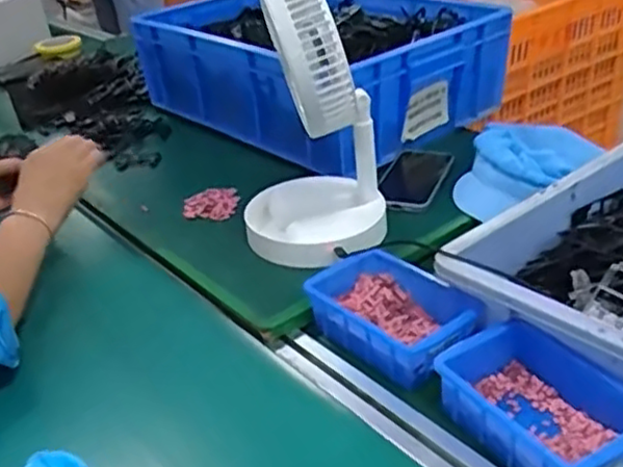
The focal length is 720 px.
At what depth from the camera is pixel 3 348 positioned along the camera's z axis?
2.133ft

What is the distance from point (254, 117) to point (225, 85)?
0.193 ft

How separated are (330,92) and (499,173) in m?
0.26

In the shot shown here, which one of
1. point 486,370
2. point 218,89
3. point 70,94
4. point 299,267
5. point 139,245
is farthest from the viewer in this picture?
point 70,94

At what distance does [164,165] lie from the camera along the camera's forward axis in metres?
1.03

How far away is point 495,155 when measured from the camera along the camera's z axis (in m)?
0.83

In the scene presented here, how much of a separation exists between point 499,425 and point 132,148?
0.73 m

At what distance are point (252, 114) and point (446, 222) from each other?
13.37 inches

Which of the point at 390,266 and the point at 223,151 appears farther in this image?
the point at 223,151

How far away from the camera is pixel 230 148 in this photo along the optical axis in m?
1.02

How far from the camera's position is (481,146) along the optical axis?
2.822ft

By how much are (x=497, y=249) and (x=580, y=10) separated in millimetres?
824

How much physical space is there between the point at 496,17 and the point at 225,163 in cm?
39.9

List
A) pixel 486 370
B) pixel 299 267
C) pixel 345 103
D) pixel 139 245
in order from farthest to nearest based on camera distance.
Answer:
pixel 139 245, pixel 299 267, pixel 345 103, pixel 486 370

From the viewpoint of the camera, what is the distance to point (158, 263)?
0.83 m

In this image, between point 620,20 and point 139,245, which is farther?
point 620,20

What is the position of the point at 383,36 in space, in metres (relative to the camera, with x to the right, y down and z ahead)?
(0.099, -0.273, 1.008)

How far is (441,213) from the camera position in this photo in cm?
83.0

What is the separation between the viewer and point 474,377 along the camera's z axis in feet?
2.00

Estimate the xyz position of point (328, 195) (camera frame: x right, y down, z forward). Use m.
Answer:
(0.019, -0.045, 0.839)

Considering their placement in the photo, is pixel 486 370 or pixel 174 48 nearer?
pixel 486 370

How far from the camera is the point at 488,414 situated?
545 millimetres

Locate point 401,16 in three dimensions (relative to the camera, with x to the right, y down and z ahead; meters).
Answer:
(0.129, -0.312, 1.043)
